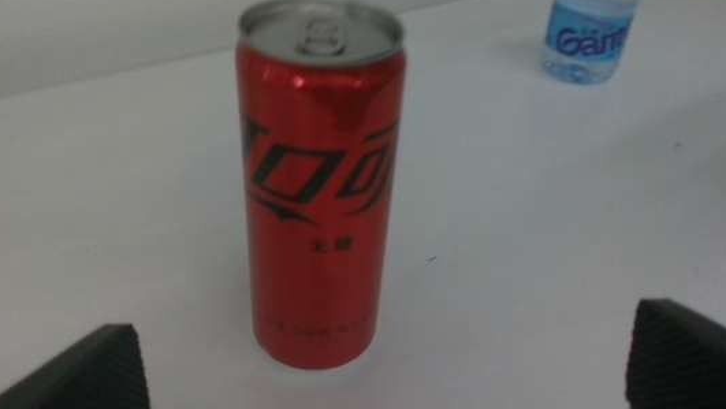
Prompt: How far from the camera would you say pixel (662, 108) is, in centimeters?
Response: 47.9 cm

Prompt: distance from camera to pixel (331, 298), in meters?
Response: 0.237 m

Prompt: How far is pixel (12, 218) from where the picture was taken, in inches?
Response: 13.3 in

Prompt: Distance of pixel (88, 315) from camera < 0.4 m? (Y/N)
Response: Y

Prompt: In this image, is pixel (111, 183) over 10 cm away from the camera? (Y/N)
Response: Y

